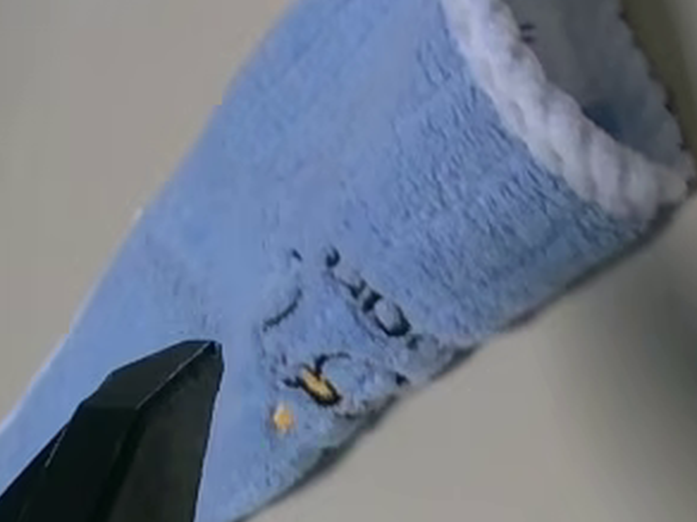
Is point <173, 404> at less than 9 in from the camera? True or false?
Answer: true
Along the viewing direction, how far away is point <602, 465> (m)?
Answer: around 0.150 m
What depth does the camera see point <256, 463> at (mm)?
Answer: around 225 mm
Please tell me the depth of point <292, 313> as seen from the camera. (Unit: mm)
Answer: around 197 mm
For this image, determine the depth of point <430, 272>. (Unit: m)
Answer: around 0.166 m
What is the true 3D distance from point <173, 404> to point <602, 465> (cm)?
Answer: around 7.6 cm
